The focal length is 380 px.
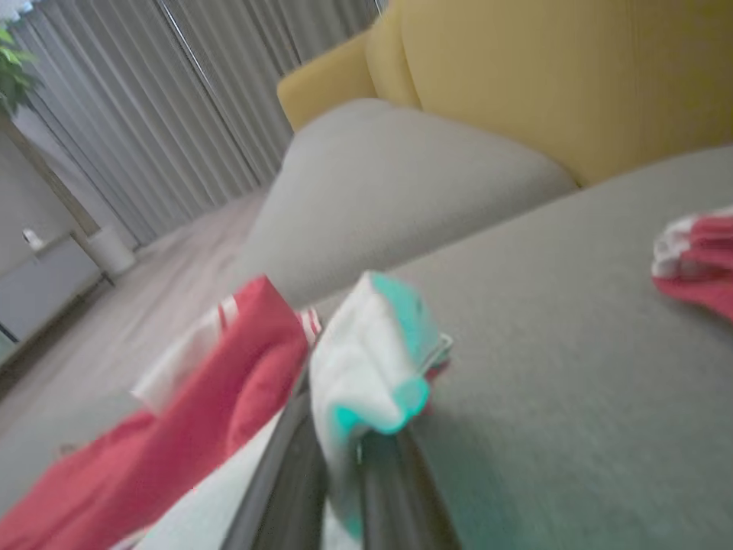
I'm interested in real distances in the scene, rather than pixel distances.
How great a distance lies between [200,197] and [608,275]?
12.533ft

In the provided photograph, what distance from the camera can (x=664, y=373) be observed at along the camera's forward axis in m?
0.169

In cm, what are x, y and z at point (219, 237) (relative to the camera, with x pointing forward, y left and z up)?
(255.5, 101.1, 25.9)

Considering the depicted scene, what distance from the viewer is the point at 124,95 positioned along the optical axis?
313.4cm

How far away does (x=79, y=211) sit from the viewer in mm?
2873

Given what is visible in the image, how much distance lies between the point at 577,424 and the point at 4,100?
367.2 centimetres

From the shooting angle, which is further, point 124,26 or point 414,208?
point 124,26

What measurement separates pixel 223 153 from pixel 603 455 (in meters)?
3.732

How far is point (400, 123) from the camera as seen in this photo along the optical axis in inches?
40.81

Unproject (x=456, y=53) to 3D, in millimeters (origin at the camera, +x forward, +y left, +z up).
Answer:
(856, -192, 473)

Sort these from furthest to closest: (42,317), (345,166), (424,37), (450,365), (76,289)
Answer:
(76,289), (42,317), (424,37), (345,166), (450,365)

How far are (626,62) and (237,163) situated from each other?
3462 millimetres

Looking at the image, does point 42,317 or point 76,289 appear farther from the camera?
point 76,289

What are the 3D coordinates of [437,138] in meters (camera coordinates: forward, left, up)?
(0.754, -0.135, 0.259)

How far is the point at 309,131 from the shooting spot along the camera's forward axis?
1.977m

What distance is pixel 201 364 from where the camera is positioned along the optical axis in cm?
23.2

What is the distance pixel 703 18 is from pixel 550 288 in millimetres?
361

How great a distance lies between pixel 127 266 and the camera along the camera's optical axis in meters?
3.003

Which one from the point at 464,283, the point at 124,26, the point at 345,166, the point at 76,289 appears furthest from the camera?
the point at 124,26

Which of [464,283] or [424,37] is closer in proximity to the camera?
[464,283]

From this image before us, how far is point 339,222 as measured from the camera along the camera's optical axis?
591 millimetres

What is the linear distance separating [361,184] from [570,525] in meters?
0.601

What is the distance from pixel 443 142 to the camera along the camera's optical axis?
72.1cm
